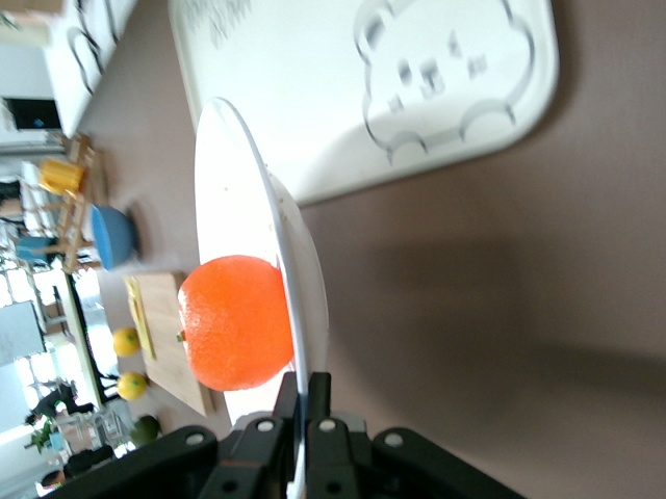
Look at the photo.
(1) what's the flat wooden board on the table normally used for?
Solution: it's normally used as a surface for cutting food.
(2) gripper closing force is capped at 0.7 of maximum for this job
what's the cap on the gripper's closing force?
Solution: 0.7 of maximum
(3) So how far is the surface at [289, 403] from the point at [234, 322] (centimetres)?
Solution: roughly 6.1 centimeters
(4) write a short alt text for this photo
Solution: a robot gripper holds the edge of a white plate with a piece of fruit on it, above a brown table.
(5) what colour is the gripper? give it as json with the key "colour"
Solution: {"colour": "black"}
